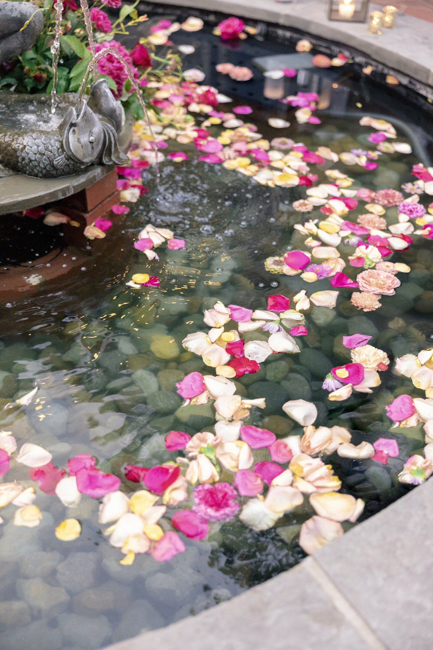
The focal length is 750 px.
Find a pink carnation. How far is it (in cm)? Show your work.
Location: (215, 502)
Edges: (193, 496), (239, 507)
Size in pixels = √((239 - 193)² + (507 - 496)²) = 47 px
Actual size ≈ 5.7 cm
Distance = focal length · actual size / size in pixels = 750 · 5.7 / 47 = 91.0 cm
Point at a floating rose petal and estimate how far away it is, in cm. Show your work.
Location: (96, 482)
Edges: (76, 480), (119, 486)
Size in pixels = √((119 - 76)² + (486 - 480)²) = 43 px
Actual size ≈ 5.4 cm
Distance = focal length · actual size / size in pixels = 750 · 5.4 / 43 = 94.2 cm
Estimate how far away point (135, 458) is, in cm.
95.5
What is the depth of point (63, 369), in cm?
106.1
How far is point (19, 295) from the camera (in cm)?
116.0
